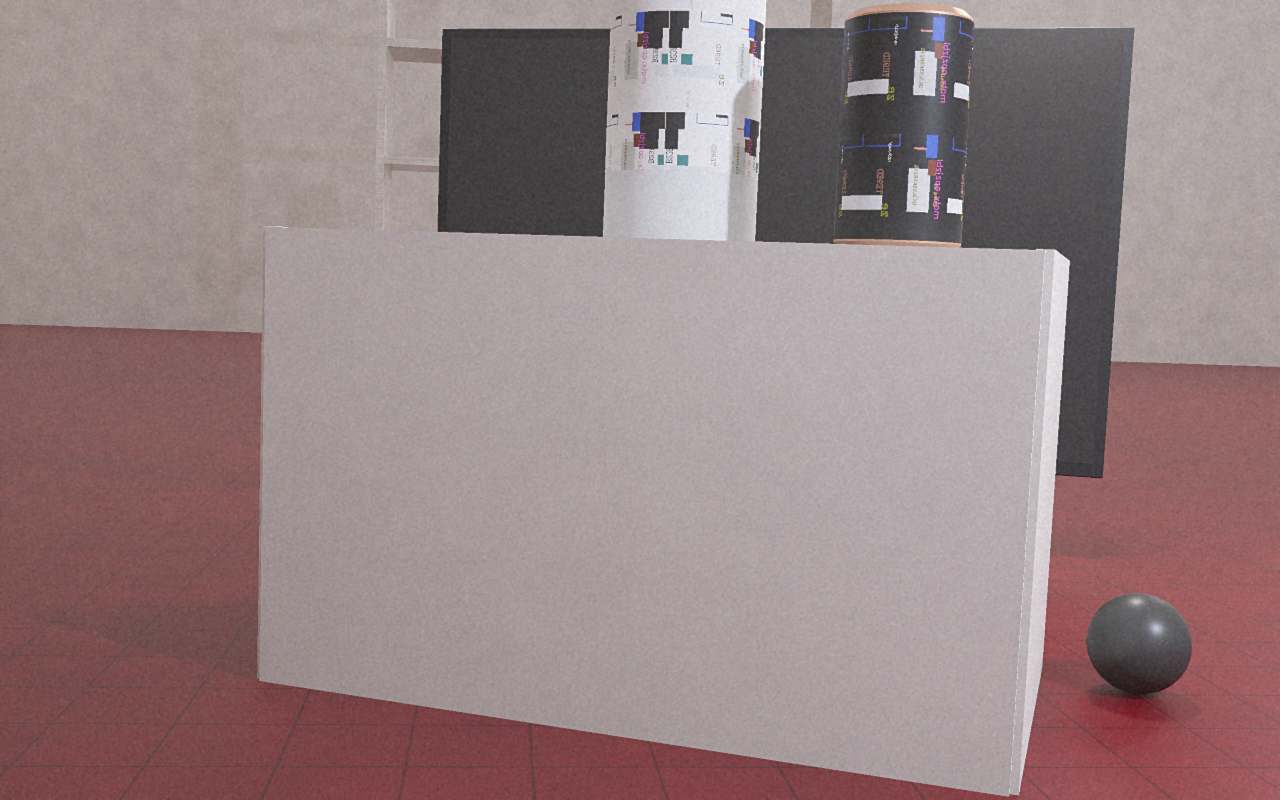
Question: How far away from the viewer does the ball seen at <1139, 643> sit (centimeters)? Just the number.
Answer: 75.2

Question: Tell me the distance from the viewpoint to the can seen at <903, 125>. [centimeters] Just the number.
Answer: 68.1

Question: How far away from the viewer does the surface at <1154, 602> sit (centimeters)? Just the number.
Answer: 76.6

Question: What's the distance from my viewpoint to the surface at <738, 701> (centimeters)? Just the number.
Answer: 65.1

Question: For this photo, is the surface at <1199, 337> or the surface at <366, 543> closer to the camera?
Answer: surface at <366, 543>

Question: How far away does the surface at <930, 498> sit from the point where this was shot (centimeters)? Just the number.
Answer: 61.4

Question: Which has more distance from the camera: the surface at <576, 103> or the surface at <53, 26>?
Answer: surface at <53, 26>

